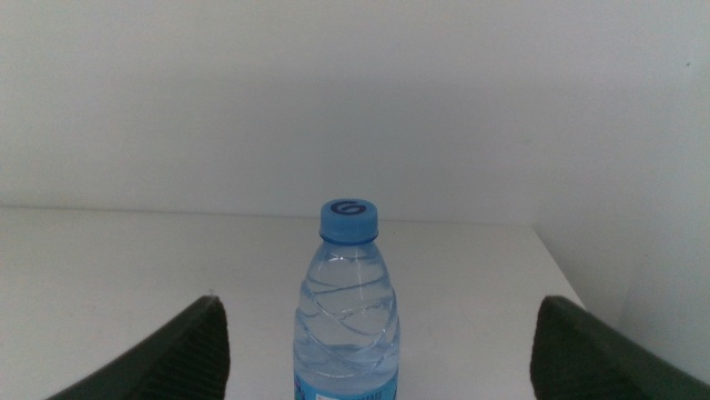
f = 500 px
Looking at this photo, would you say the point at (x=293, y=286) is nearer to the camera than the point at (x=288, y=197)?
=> Yes.
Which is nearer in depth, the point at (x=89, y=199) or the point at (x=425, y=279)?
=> The point at (x=425, y=279).
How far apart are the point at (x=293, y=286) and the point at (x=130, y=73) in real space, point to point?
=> Around 33.0 centimeters, point to point.
